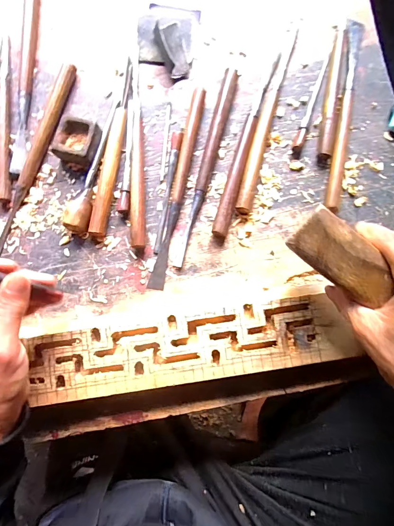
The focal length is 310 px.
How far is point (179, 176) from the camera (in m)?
0.368
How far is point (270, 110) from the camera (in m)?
0.375
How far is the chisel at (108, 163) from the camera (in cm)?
37.8
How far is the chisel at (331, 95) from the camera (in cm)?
38.7
